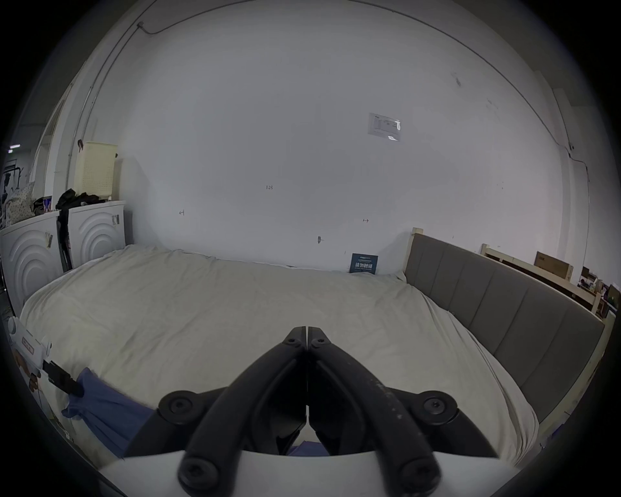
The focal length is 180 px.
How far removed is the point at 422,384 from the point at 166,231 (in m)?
1.647

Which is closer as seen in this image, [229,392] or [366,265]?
[229,392]

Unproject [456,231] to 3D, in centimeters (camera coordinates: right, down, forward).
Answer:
(110.6, -13.7, 110.8)

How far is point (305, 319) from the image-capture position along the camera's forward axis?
58.8cm

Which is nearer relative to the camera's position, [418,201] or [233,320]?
[233,320]

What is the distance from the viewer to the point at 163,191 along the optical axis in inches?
40.71

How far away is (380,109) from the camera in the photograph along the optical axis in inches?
36.10

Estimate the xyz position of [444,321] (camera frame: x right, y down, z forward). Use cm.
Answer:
(51.2, 27.5, 54.4)

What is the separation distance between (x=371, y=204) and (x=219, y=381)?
3.673ft

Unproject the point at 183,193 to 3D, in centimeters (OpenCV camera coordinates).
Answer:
(-88.5, -38.7, 104.5)

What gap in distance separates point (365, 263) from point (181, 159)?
4.837 feet

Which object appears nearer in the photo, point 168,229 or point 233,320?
point 233,320

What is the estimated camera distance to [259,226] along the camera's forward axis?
3.622ft

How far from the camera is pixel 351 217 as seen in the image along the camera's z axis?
109.5 centimetres

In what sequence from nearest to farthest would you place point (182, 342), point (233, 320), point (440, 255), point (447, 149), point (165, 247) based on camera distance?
1. point (182, 342)
2. point (233, 320)
3. point (440, 255)
4. point (447, 149)
5. point (165, 247)

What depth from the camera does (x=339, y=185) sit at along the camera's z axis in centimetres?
104.9

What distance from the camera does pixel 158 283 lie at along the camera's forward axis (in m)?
0.605

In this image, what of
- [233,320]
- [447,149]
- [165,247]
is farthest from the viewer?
[165,247]

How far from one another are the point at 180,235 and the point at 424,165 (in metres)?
1.771

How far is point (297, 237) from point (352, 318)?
2.110 ft

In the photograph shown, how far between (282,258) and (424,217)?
1002 mm

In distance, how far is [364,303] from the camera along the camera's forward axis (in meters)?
0.724

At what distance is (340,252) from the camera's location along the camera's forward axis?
1.144 m
